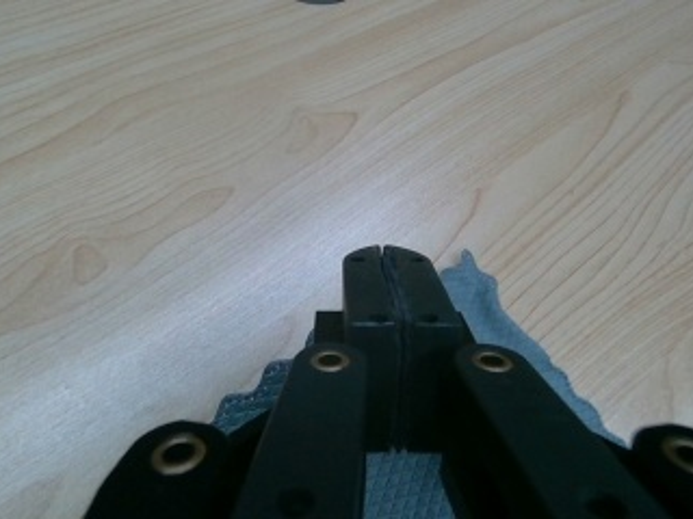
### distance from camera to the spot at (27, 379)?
0.142 m

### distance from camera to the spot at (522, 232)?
0.195 m

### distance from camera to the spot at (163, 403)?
0.145 m

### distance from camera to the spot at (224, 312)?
0.161 m

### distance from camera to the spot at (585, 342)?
0.177 m

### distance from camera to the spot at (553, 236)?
0.197 m

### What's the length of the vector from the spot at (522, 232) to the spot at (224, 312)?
0.123 m

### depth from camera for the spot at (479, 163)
0.209 m

